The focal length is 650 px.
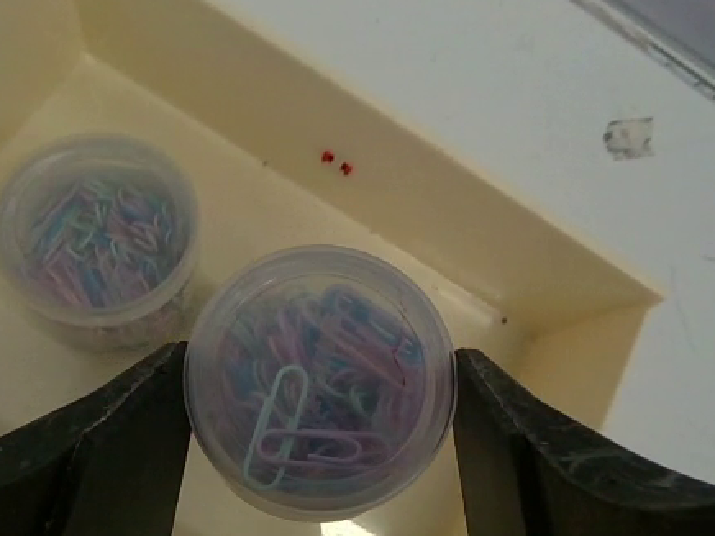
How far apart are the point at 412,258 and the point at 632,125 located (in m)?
0.141

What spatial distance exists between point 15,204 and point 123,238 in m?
0.034

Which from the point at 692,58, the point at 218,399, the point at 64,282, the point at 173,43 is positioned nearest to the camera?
the point at 218,399

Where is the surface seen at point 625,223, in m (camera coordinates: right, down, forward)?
(0.125, -0.020, 0.302)

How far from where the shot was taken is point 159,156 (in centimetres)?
20.0

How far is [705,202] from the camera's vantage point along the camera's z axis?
0.317 m

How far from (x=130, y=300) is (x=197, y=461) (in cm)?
7.4

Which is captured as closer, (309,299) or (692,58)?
(309,299)

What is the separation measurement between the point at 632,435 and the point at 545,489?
0.725 ft

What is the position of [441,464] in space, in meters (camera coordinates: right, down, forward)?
(0.032, 0.076, 0.246)

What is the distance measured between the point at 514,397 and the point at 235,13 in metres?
0.144

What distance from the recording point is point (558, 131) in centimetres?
30.6

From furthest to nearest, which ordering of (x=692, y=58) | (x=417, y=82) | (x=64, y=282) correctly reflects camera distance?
1. (x=692, y=58)
2. (x=417, y=82)
3. (x=64, y=282)

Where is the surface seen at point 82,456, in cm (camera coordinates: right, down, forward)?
(-3.7, 2.5, 8.5)

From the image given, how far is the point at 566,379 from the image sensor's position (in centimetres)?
22.6

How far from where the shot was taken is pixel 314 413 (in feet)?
0.455

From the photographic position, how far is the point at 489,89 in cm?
30.2

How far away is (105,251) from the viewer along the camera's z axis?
18.5 centimetres

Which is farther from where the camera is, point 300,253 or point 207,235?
point 207,235

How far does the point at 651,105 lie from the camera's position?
1.066 feet

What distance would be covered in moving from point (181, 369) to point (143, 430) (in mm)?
26

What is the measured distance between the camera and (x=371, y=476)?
0.449ft

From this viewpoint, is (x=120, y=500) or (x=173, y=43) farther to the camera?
(x=173, y=43)
